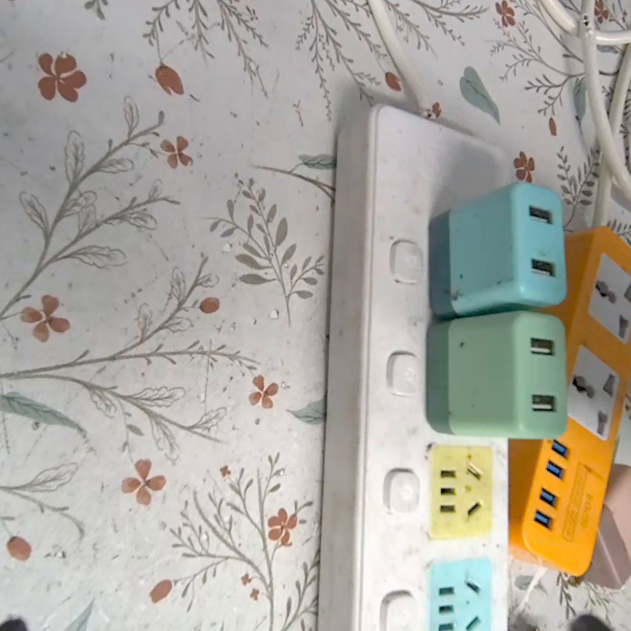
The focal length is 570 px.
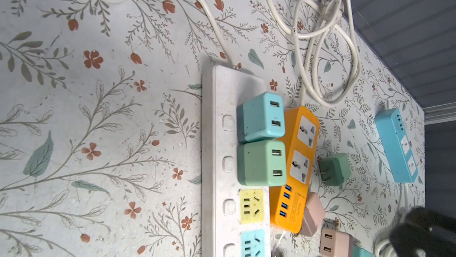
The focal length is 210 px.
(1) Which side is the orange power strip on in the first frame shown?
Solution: right
